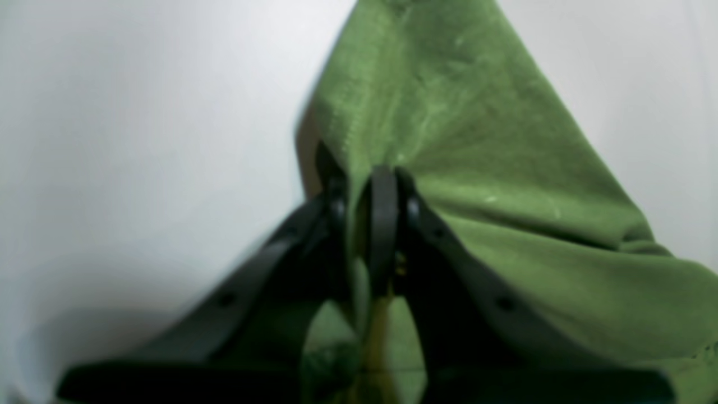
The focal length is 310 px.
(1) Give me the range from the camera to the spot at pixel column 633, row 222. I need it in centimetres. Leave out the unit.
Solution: 15.5
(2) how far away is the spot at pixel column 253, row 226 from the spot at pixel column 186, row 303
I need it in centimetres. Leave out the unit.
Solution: 3.6
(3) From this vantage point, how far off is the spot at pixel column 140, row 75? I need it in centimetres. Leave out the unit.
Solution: 9.6
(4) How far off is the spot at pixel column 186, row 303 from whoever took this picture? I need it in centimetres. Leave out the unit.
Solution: 11.0
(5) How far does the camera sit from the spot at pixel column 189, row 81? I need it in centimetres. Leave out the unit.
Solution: 10.1
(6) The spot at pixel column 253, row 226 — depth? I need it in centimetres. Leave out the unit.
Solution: 11.4
